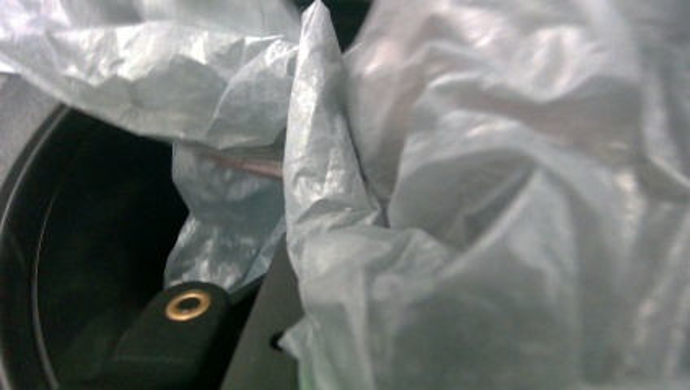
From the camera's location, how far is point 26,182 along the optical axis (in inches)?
5.52

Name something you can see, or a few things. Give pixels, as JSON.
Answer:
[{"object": "dark bin wall", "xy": [80, 244]}, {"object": "bag", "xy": [489, 202]}]

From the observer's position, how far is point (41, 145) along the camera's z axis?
0.15 m

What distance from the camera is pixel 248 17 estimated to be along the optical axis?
121 mm

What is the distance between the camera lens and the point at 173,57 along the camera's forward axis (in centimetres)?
11.0

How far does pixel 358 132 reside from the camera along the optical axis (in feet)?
0.31

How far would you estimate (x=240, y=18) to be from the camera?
0.12m

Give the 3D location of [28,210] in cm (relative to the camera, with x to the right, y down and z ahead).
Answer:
(-12.7, 0.6, 14.1)

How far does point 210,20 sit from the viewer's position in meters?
0.12

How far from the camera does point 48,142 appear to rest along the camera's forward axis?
0.15 meters
